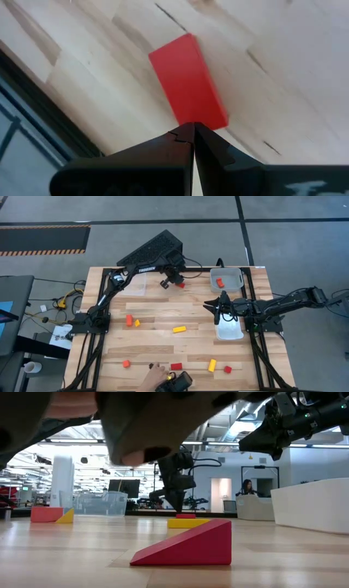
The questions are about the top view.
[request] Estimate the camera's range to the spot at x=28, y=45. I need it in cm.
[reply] 16.2
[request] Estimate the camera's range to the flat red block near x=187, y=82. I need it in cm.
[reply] 11.0
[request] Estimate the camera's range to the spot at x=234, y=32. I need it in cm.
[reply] 10.9
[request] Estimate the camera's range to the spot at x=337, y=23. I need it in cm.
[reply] 9.3
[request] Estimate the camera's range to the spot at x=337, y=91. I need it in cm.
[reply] 10.0
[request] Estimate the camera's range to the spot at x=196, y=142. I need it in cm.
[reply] 9.1
